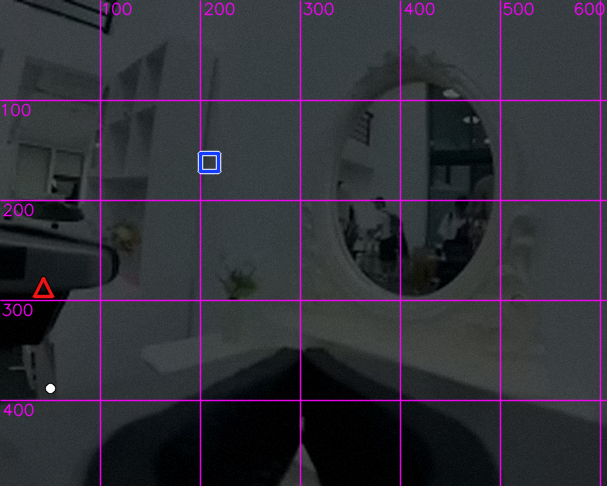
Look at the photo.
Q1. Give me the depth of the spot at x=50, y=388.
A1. 117.8 cm.

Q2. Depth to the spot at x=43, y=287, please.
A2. 17.5 cm.

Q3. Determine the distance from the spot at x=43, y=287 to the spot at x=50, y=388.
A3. 144.8 cm.

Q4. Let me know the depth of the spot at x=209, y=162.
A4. 144.0 cm.

